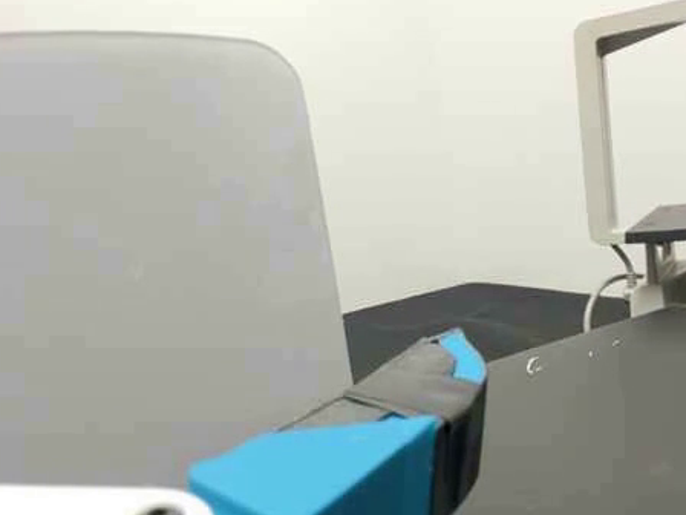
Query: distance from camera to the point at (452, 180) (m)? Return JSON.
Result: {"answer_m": 1.162}
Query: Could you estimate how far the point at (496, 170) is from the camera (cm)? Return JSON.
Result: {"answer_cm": 108.1}
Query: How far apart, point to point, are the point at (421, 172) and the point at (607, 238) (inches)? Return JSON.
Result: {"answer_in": 23.8}
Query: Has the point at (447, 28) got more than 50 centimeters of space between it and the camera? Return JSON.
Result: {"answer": true}
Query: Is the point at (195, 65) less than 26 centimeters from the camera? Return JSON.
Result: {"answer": false}
